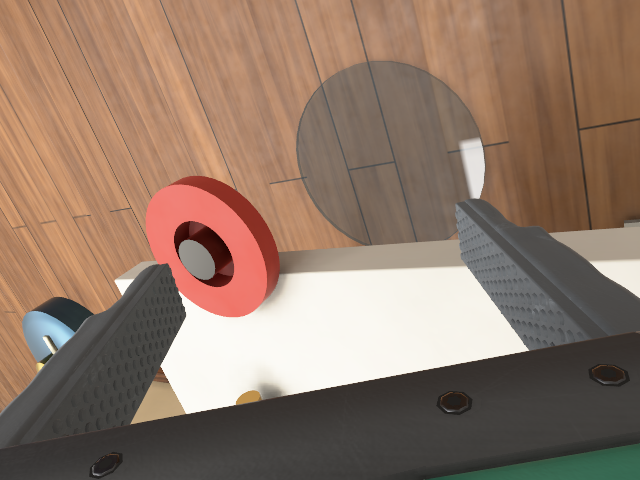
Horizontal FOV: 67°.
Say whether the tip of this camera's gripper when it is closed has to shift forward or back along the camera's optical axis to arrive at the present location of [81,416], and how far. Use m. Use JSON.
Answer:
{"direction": "back", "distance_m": 0.073}

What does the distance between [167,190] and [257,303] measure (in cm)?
11.1

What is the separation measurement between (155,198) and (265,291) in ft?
0.372

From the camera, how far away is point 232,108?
4.278ft

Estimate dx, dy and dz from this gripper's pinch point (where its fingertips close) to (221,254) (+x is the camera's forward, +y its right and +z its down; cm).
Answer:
(18.7, -7.5, 0.3)

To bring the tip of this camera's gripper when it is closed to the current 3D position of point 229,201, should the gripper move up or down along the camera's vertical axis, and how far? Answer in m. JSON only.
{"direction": "up", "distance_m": 0.036}

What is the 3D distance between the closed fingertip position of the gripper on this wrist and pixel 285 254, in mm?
225

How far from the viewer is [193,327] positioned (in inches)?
18.47

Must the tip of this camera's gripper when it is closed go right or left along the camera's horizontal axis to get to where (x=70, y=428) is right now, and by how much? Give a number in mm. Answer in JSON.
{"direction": "left", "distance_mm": 55}

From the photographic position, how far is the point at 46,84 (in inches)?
64.13

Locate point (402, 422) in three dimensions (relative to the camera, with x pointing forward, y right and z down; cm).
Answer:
(6.4, 1.1, 2.4)

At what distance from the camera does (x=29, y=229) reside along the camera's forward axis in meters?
2.164

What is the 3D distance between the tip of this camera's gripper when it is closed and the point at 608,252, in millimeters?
174

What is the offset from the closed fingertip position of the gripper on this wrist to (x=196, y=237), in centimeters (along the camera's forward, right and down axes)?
(18.3, -9.3, -1.0)

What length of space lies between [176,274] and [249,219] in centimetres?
10.6

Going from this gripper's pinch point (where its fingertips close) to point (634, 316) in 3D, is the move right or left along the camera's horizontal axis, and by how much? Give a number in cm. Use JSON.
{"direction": "right", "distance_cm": 6.2}

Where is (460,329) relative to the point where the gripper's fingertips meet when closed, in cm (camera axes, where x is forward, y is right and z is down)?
(13.2, 9.5, 5.1)

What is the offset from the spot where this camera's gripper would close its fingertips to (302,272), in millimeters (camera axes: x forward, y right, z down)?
(179, -12, 16)

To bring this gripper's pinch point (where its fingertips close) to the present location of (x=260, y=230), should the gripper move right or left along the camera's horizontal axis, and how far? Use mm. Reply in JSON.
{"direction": "left", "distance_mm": 42}

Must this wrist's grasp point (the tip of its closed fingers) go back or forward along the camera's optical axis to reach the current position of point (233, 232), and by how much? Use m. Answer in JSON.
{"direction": "forward", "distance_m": 0.166}
